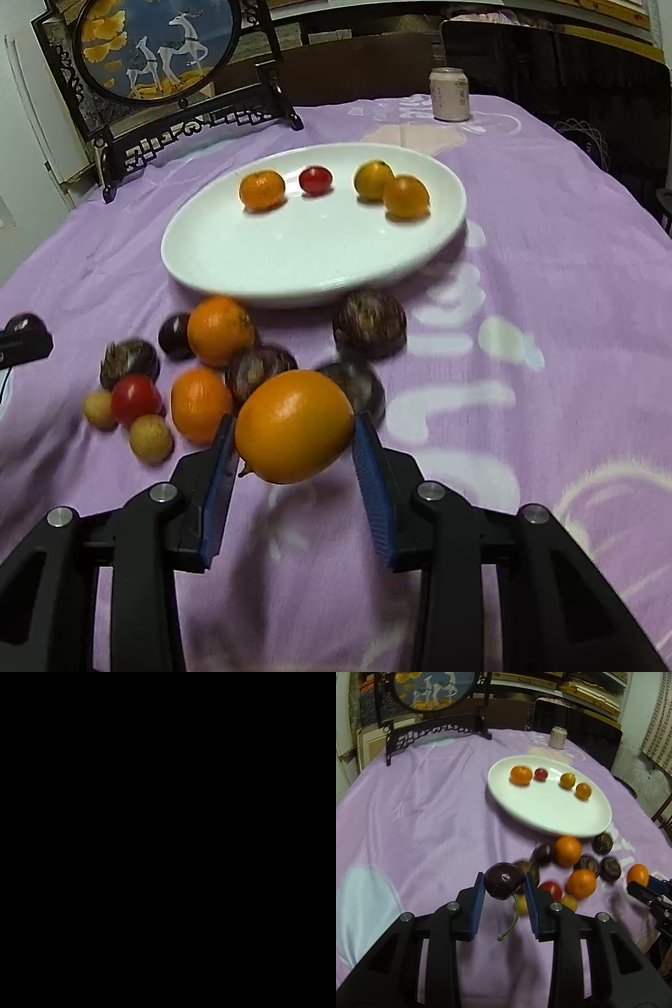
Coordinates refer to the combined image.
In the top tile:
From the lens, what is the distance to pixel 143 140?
0.542 meters

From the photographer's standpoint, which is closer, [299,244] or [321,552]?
[321,552]

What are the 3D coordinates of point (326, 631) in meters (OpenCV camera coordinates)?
(0.000, 0.113, 0.103)

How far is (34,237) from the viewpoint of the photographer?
1.041 meters

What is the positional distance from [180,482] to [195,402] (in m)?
0.090

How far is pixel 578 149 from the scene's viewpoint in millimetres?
350

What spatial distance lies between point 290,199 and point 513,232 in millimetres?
212

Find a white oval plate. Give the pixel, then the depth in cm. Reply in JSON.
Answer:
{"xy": [304, 261], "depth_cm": 26.5}

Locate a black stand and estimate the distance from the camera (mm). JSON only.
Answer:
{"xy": [163, 56], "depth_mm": 439}

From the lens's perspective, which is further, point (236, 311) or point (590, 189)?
point (590, 189)

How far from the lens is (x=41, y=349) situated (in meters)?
0.157

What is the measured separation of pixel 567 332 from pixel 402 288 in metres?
0.113

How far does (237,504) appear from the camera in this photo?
5.93 inches

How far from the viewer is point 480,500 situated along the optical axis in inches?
5.35

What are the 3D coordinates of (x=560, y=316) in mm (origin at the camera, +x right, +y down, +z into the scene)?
(141, -12, 194)

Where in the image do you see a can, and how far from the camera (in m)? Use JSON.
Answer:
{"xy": [450, 94], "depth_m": 0.457}

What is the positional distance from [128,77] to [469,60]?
3487 millimetres

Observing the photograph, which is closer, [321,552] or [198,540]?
[198,540]

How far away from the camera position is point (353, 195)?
0.326 metres

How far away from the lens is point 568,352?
0.576 feet
